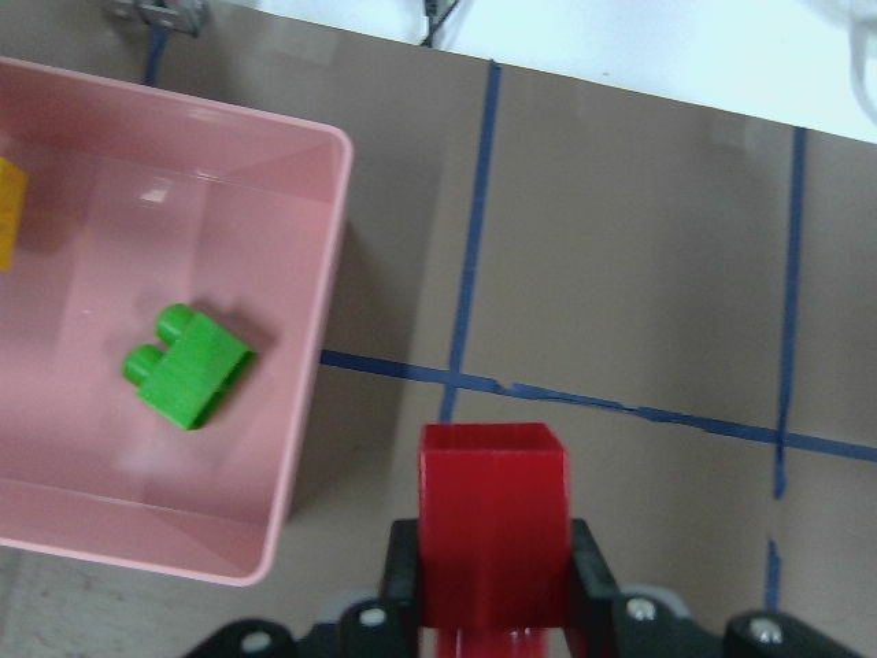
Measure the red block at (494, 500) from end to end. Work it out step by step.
True span: about 4.2 cm
Opposite edges: (494, 425), (494, 628)
Span in the image = 628 - 425 = 203 px
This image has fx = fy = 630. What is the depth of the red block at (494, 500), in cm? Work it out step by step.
Distance = focal length * true span / span in the image = 630 * 4.2 / 203 = 13.0 cm
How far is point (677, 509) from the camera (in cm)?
43.5
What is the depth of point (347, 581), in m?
0.411
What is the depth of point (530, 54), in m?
0.478
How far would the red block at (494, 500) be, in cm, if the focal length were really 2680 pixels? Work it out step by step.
Distance = focal length * true span / span in the image = 2680 * 4.2 / 203 = 55.4 cm
